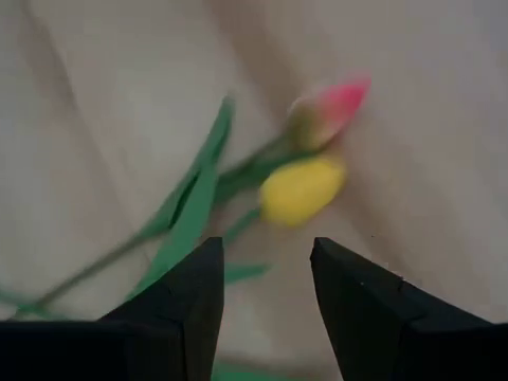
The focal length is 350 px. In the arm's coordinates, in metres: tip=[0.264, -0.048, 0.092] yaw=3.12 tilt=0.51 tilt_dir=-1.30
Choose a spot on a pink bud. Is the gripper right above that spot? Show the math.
Pink bud: at (330, 108)
Going straight down, the gripper lands at: (283, 244)
Offset right in the picture ≈ 0.028 m
Offset up in the picture ≈ 0.077 m
Picture right, in the arm's axes = (cos(yaw), sin(yaw)) = (cos(3.12), sin(3.12)) = (-1.000, 0.022)
Picture up, in the arm's axes = (-sin(yaw), cos(yaw)) = (-0.022, -1.000)
Move = offset right * picture right + offset up * picture up = 0.028 * (-1.000, 0.022) + 0.077 * (-0.022, -1.000) = (-0.030, -0.076) m
New position = tip + move = (0.264, -0.048) + (-0.030, -0.076) = (0.234, -0.124) m
Length of the move = sqrt((-0.030)^2 + (-0.076)^2) = 0.082 m
Lined up (within 0.02 m)? 0.082 >= 0.02, so no
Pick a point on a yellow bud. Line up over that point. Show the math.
Yellow bud: at (298, 192)
Going straight down, the gripper lands at: (283, 244)
Offset right in the picture ≈ 0.009 m
Offset up in the picture ≈ 0.029 m
Picture right, in the arm's axes = (cos(yaw), sin(yaw)) = (cos(3.12), sin(3.12)) = (-1.000, 0.022)
Picture up, in the arm's axes = (-sin(yaw), cos(yaw)) = (-0.022, -1.000)
Move = offset right * picture right + offset up * picture up = 0.009 * (-1.000, 0.022) + 0.029 * (-0.022, -1.000) = (-0.010, -0.029) m
New position = tip + move = (0.264, -0.048) + (-0.010, -0.029) = (0.254, -0.077) m
Length of the move = sqrt((-0.010)^2 + (-0.029)^2) = 0.031 m
Already lined up (within 0.02 m)? 0.031 >= 0.02, so no
